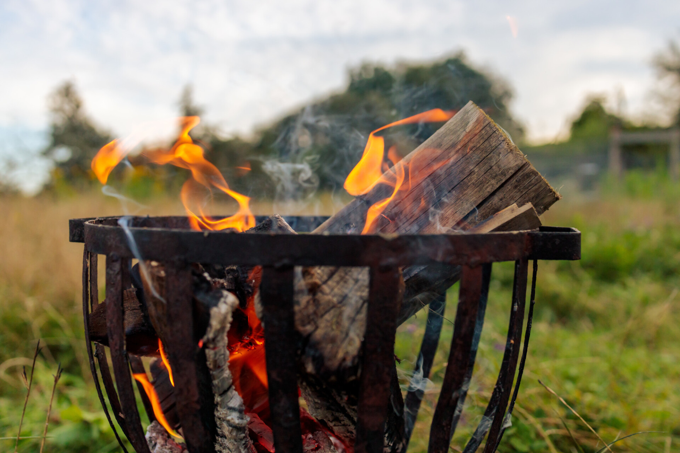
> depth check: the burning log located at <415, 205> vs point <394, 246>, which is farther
The burning log located at <415, 205>
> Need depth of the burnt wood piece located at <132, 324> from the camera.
Roughly 37.9 cm
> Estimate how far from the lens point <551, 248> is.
Roughly 34.4 cm
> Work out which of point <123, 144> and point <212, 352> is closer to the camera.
Point <212, 352>
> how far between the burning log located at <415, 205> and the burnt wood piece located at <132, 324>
Roughly 25.7 cm
